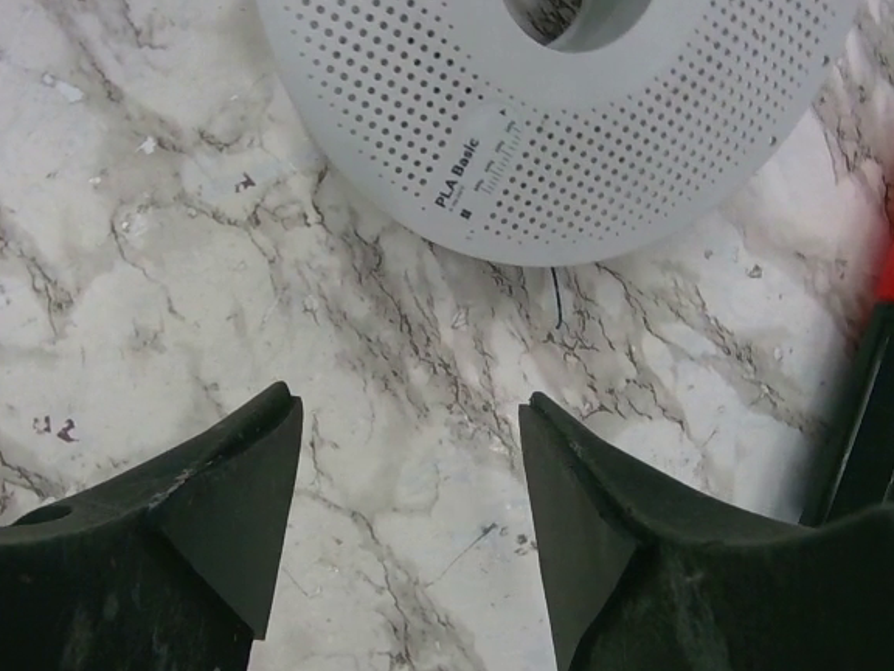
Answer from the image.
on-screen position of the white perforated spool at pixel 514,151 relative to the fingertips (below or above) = above
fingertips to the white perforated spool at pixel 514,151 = 9.9cm
